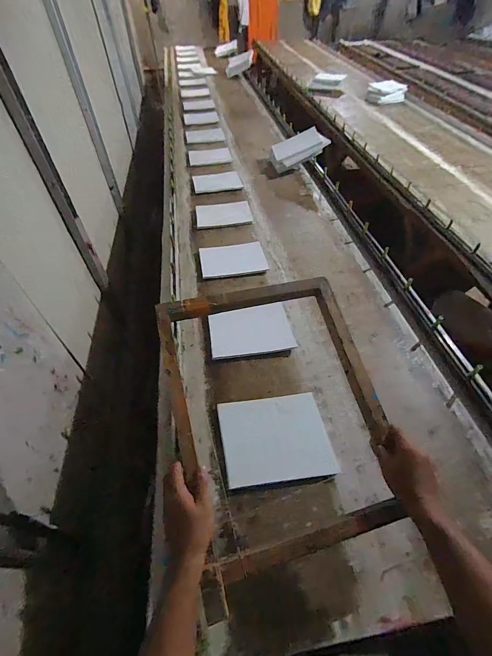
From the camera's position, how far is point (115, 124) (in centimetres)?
197.6

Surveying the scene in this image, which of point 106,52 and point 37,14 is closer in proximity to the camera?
point 37,14

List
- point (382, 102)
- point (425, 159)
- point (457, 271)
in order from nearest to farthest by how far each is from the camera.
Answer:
1. point (457, 271)
2. point (425, 159)
3. point (382, 102)

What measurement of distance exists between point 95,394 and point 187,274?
1.981ft

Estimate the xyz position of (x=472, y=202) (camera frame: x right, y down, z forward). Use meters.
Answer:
(1.107, -0.612, 1.493)

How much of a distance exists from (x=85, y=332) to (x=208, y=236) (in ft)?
2.172

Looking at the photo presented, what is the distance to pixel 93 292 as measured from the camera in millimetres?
1336

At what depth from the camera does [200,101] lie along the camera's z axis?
2380mm

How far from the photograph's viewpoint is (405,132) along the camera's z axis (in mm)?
2139

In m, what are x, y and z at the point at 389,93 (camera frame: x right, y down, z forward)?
(1.039, -1.705, 2.222)

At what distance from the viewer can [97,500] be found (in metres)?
1.105

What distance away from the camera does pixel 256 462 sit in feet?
2.502

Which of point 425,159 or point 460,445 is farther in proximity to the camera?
point 425,159

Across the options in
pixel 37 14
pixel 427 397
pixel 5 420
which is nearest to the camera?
pixel 5 420

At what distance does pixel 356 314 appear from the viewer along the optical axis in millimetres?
1083

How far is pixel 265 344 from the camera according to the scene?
39.41 inches

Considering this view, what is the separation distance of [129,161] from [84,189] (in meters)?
0.874

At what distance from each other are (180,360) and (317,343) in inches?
17.31

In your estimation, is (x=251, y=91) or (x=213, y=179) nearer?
(x=213, y=179)

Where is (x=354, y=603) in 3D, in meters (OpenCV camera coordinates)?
(0.207, 0.525, 0.582)

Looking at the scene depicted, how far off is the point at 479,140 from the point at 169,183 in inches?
77.35

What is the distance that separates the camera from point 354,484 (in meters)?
0.714

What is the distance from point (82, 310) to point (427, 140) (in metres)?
2.362
